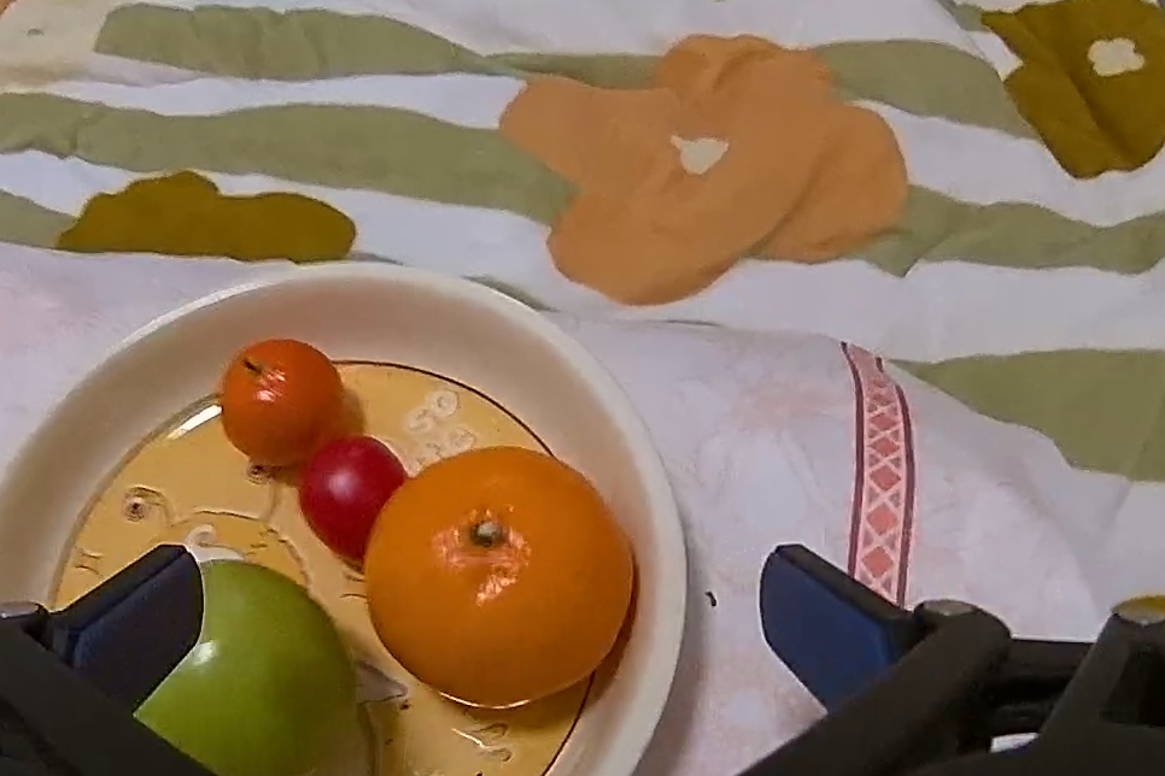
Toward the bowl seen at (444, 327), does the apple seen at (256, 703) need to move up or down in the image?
up
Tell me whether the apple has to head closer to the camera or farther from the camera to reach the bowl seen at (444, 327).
farther
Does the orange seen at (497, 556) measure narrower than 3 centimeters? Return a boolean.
false
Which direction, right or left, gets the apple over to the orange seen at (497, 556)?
right
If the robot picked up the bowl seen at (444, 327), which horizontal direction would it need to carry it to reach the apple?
left
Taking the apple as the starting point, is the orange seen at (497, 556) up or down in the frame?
up
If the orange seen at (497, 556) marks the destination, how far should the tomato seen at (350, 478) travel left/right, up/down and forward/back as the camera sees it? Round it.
right by 4 centimeters, down by 1 centimeter, back by 5 centimeters
